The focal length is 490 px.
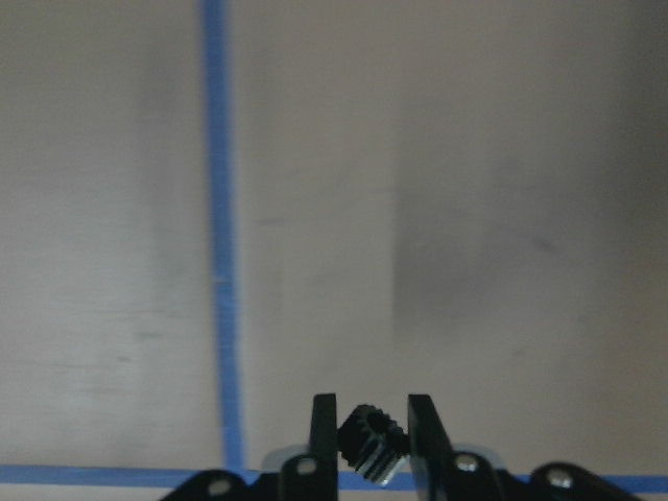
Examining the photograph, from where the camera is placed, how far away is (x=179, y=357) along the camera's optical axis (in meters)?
0.206

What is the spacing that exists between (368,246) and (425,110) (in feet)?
0.188

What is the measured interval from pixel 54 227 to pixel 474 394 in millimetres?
188

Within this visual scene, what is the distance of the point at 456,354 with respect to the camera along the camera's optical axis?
0.210 metres

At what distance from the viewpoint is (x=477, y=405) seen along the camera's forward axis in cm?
21.6

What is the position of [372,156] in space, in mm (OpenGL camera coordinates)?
(14, 37, -188)

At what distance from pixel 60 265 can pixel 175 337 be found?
0.054 m

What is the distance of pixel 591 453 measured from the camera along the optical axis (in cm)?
22.4

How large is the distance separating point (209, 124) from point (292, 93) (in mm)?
34

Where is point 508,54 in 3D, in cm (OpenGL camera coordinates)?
(6.4, 7.3, -18.1)

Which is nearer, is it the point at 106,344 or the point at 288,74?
the point at 288,74

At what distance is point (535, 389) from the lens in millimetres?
215

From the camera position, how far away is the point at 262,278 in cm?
19.9

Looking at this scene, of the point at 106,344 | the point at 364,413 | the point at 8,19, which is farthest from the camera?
the point at 106,344

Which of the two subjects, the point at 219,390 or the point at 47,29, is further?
the point at 219,390

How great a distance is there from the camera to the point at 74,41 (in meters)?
0.175

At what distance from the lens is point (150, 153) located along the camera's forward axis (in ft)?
0.608
